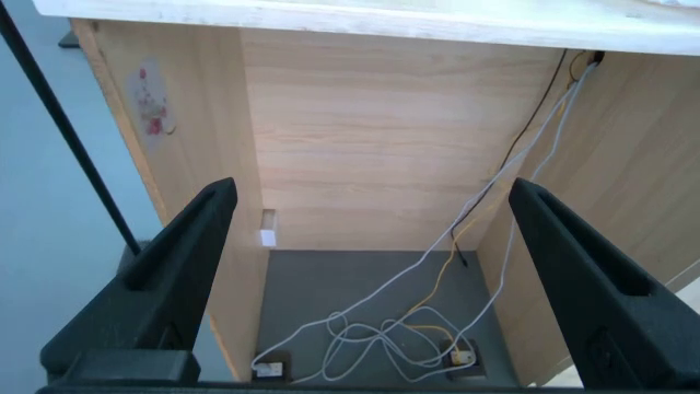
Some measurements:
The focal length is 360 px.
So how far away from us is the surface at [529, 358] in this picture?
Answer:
101.7 cm
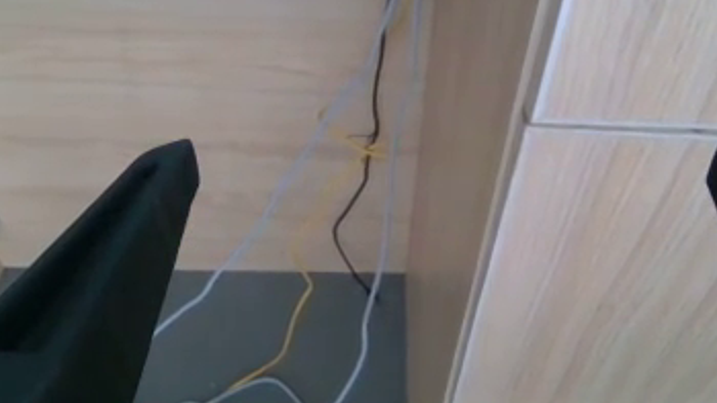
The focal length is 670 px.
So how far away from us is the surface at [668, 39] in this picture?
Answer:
29.7 cm
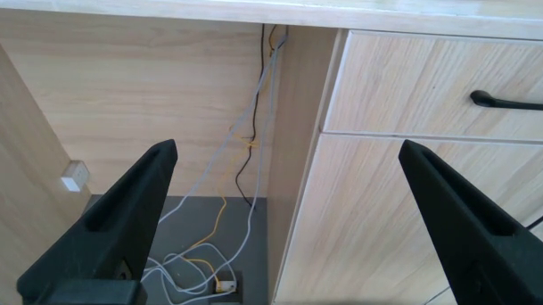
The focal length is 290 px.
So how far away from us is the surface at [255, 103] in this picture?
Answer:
93.5 cm
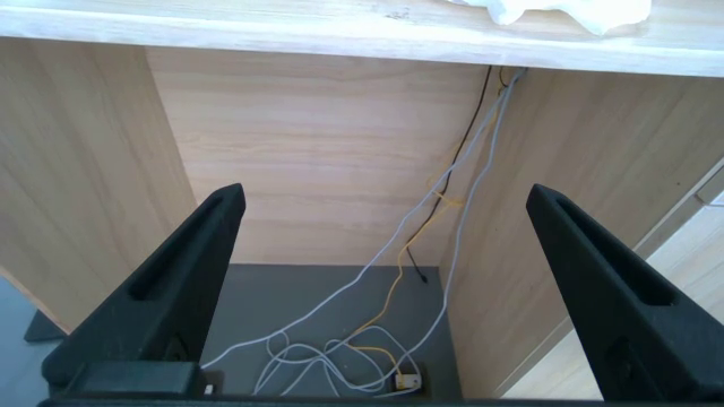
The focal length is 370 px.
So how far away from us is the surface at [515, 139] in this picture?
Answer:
78.0 cm
